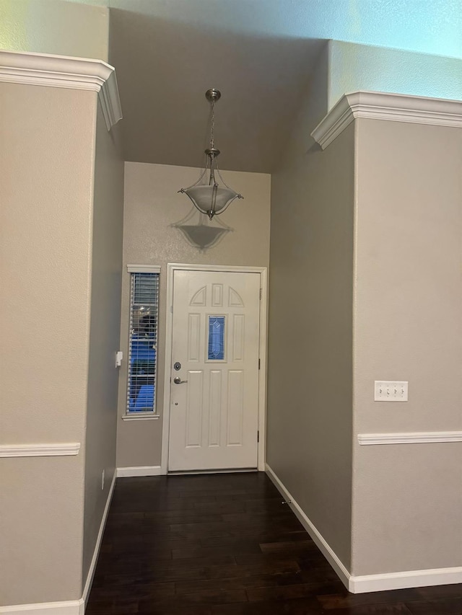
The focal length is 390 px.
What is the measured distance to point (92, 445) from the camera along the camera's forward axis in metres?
2.14

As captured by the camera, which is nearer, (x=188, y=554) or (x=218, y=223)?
(x=188, y=554)

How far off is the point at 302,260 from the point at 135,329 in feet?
5.56

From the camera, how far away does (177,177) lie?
146 inches

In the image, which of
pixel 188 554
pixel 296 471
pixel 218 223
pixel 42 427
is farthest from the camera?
pixel 218 223

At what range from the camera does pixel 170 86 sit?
2.90 metres

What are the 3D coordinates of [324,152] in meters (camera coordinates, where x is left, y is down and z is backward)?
(-0.63, -1.05, -2.62)

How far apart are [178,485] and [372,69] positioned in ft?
11.7

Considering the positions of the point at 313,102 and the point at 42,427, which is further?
the point at 313,102

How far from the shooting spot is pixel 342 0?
7.60 feet

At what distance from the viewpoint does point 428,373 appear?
221 centimetres

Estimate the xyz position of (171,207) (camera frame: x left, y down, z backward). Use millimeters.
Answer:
(568, -957, -3682)

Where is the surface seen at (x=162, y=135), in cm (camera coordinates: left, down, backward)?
(59, -148, -333)

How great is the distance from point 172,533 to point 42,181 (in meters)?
2.36

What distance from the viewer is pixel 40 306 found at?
1913mm

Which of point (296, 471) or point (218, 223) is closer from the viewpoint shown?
point (296, 471)

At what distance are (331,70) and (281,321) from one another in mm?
1936

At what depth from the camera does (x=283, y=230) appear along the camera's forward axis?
345 cm

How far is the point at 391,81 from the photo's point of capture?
2.58m

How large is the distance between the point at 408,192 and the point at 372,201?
235 mm

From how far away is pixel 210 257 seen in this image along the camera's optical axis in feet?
12.3

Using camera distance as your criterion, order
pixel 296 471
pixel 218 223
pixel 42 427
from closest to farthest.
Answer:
pixel 42 427 < pixel 296 471 < pixel 218 223

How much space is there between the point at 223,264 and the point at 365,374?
1.98 metres
